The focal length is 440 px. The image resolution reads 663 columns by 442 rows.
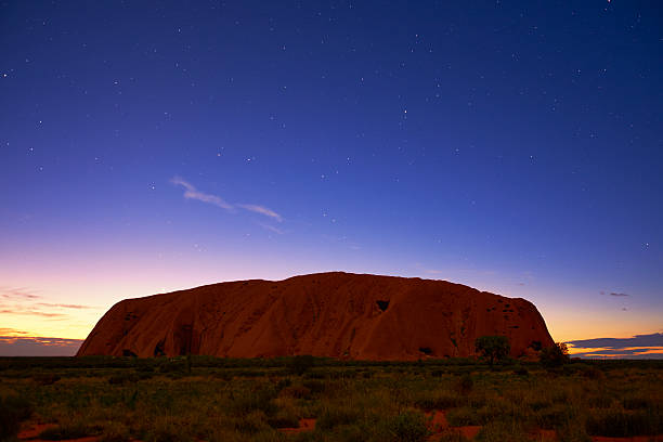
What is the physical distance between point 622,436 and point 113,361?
7796 cm

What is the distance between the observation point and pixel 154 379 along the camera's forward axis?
3341cm

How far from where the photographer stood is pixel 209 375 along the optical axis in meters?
37.4

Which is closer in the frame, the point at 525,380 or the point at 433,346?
the point at 525,380

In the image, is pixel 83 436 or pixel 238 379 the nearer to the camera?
pixel 83 436

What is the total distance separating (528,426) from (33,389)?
26.9 m

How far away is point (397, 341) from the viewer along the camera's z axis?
78188 mm

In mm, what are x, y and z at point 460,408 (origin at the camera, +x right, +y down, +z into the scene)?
(3739, 5429, 12750)

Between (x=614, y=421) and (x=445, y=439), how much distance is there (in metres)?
4.62

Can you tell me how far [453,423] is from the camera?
11.3 m

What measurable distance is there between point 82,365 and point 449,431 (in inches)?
2654

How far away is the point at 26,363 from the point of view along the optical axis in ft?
219

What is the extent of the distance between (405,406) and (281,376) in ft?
74.3

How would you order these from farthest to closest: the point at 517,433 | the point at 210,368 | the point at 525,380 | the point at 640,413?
the point at 210,368, the point at 525,380, the point at 640,413, the point at 517,433

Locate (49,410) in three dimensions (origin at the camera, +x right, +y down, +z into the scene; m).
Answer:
(-10.22, 6.85, 15.98)

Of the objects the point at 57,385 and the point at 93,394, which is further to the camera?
the point at 57,385

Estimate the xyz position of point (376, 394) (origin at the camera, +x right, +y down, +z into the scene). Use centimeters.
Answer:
(155, 601, 1525)

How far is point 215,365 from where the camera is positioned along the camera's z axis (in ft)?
193

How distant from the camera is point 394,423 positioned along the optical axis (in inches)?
340

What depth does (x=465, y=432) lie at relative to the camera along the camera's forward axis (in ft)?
33.7

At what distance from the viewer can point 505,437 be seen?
26.8ft

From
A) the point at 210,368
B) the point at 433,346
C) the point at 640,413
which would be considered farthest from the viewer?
the point at 433,346

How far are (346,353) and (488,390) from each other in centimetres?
6211
